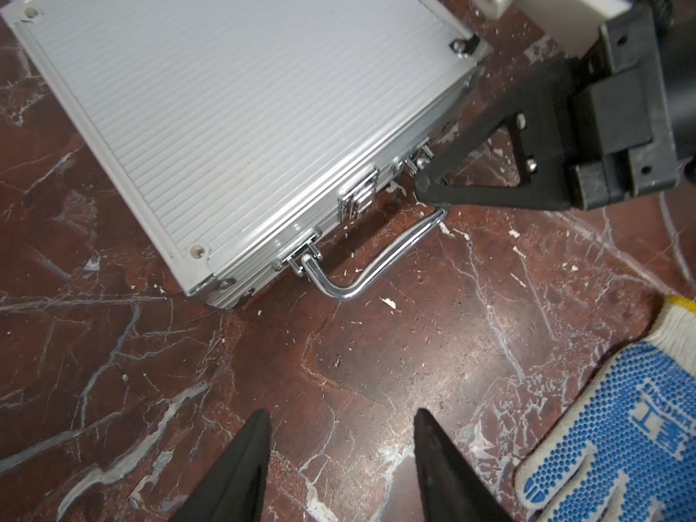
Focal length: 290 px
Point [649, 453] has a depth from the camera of 8.7 inches.
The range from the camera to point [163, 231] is 6.0 inches.
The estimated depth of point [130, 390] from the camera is 7.7 inches.
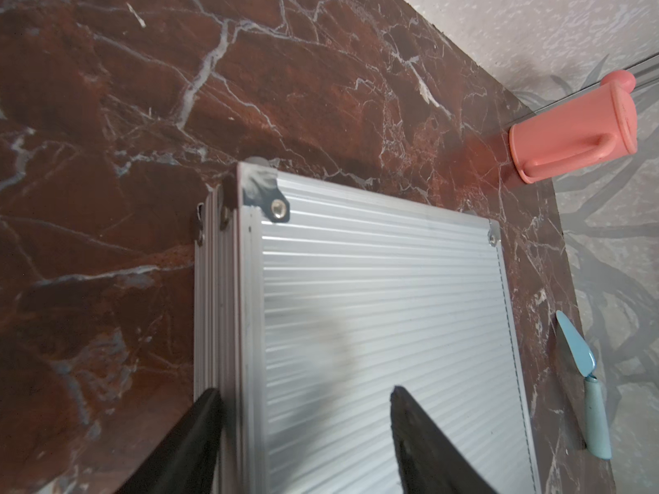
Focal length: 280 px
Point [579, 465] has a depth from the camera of 17.1 inches.
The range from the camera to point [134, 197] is 4.8 inches.
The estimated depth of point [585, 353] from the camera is 18.1 inches.
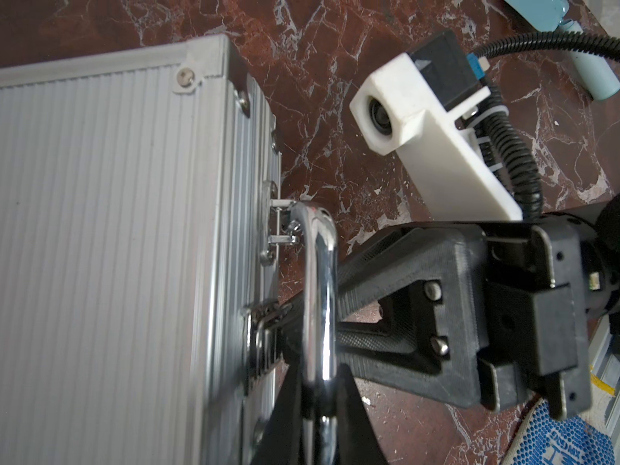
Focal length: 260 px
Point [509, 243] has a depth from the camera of 3.8 inches.
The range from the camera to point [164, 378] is 2.8 inches.
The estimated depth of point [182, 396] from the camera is 2.8 inches.
